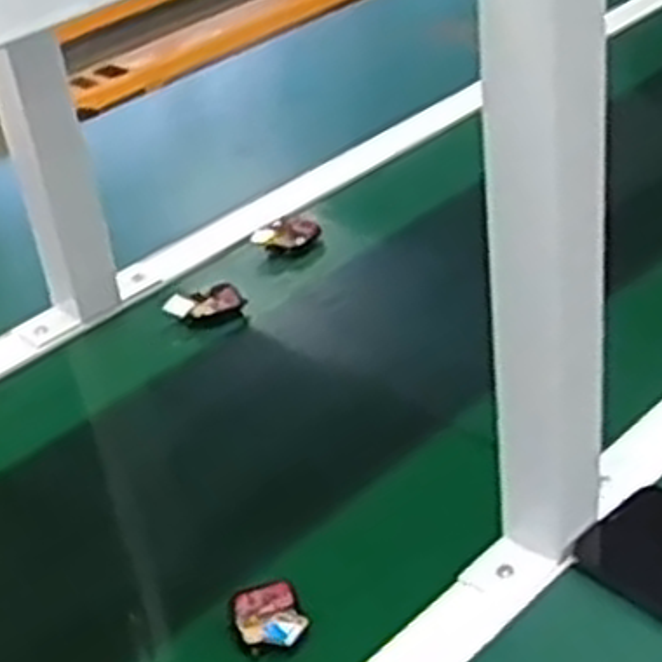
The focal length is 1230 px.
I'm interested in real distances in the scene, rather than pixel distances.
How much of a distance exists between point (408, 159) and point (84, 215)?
24.9cm

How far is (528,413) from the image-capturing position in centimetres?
62.4

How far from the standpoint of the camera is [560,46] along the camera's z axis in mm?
512

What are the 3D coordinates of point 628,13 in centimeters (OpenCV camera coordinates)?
(36.5, -38.9, 151.3)

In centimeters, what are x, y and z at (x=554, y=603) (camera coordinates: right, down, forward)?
(11.8, 14.4, 63.9)

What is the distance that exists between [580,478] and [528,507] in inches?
1.31

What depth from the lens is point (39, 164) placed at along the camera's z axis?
0.855 m

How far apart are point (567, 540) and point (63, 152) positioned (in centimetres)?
44.1

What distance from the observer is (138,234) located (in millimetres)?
1369

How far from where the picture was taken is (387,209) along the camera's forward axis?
3.201 feet

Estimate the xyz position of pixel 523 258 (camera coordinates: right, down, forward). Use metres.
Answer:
(0.091, -0.034, 0.578)

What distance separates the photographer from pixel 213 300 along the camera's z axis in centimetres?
91.8

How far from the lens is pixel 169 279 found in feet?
3.176

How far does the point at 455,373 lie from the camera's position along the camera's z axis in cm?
85.5

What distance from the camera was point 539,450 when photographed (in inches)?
24.90
